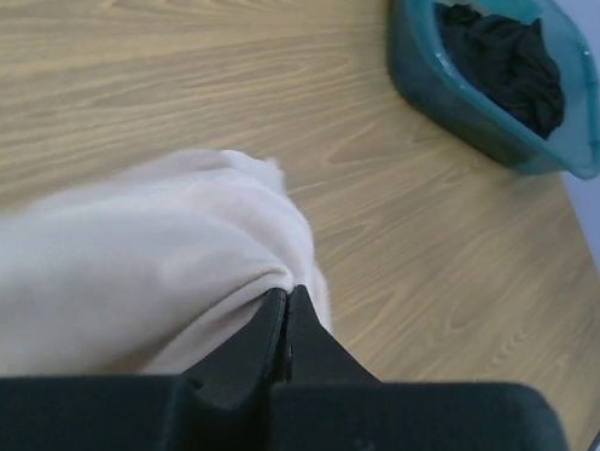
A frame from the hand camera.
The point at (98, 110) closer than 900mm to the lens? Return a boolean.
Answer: true
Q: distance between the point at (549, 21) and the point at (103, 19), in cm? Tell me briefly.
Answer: The segment joining the point at (549, 21) and the point at (103, 19) has a length of 59.7cm.
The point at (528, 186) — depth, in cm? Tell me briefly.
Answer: From the lens, the point at (528, 186) is about 66.2cm away.
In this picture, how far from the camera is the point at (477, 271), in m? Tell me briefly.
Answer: In camera coordinates, the point at (477, 271) has a depth of 0.554m.
